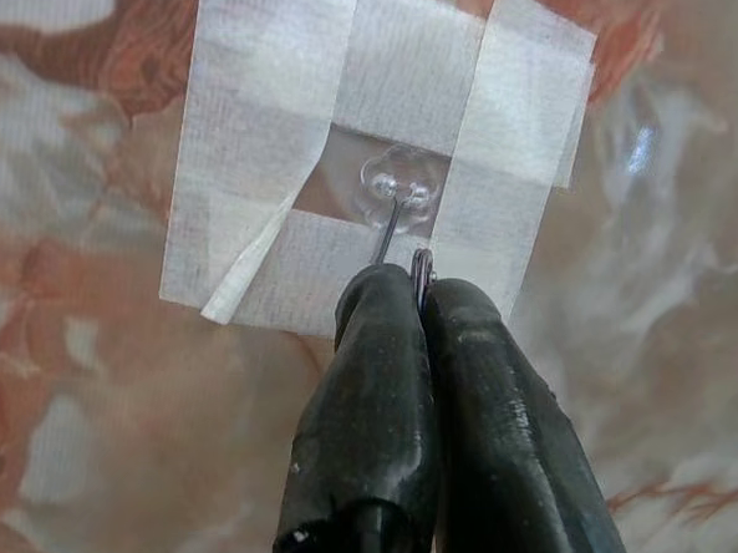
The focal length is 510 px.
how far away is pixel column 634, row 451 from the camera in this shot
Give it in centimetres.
19.3 centimetres
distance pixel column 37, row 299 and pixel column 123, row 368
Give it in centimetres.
2.6 centimetres
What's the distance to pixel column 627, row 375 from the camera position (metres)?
0.177 metres
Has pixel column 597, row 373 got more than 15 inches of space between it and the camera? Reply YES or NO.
NO
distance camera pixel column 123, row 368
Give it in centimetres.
12.9 centimetres
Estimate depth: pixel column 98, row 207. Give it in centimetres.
11.4 centimetres
